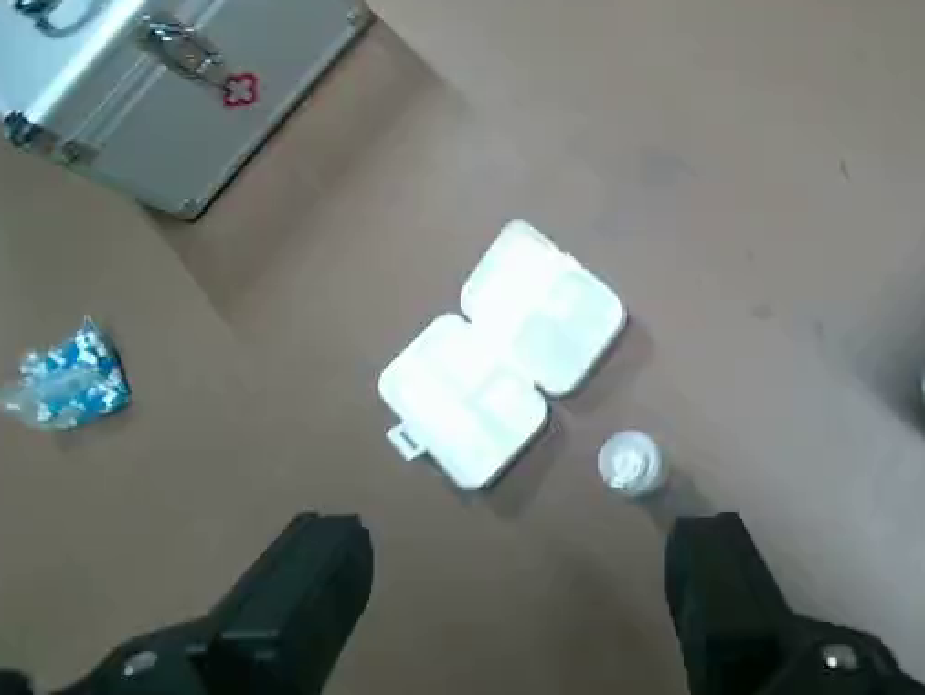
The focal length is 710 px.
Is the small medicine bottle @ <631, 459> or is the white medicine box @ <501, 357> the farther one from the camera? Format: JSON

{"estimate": "white medicine box"}

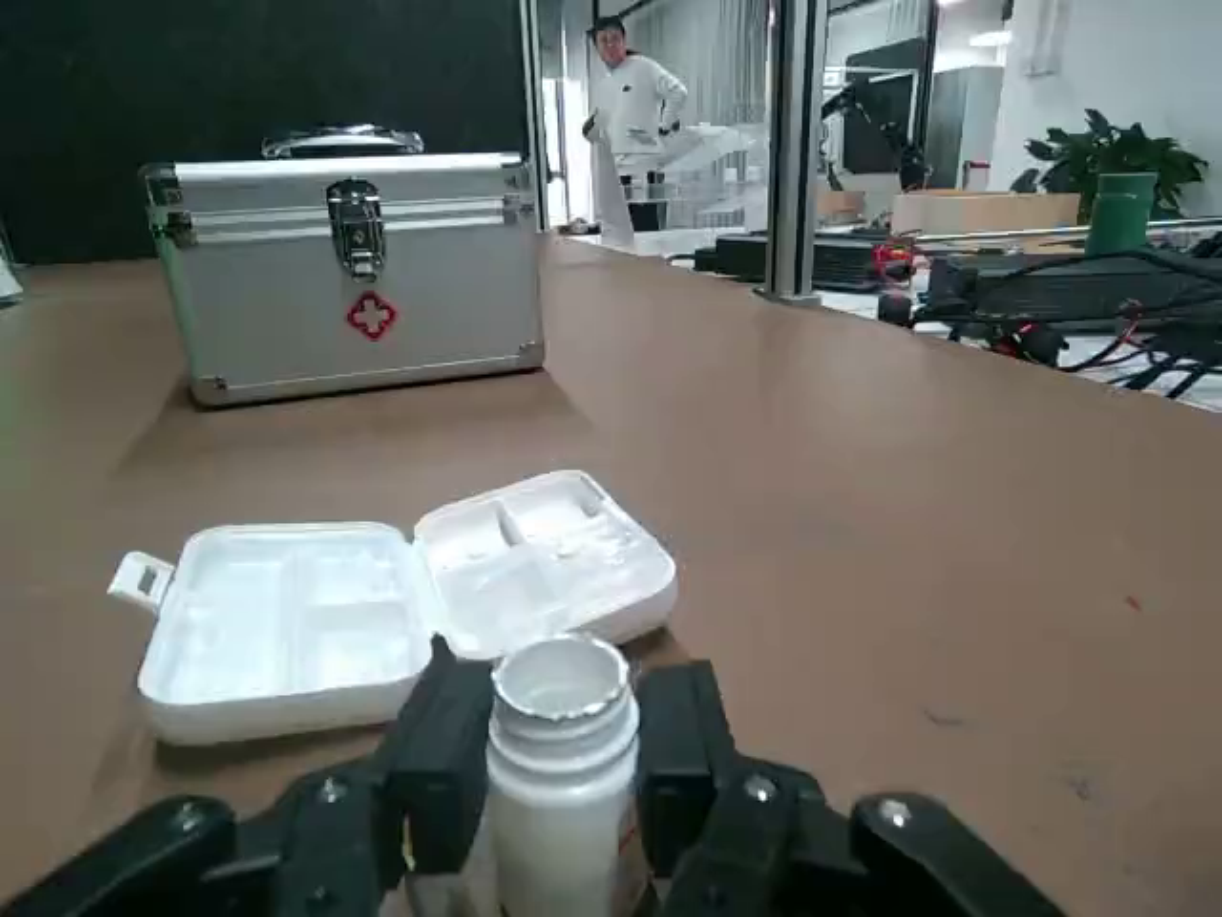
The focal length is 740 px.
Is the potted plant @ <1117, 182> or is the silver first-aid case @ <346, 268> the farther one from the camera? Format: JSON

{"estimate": "potted plant"}

